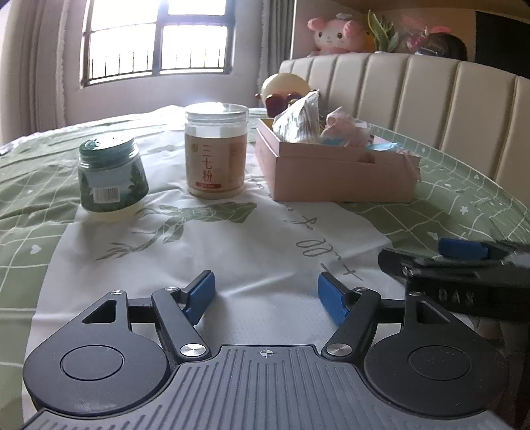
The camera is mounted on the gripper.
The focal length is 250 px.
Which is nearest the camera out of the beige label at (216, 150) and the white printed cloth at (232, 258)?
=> white printed cloth
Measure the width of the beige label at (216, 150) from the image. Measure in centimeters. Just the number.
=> 6.7
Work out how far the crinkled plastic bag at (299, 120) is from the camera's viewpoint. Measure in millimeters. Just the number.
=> 278
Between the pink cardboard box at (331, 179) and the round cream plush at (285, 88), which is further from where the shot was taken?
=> round cream plush
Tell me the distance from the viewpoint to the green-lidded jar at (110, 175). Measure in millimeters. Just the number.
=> 202
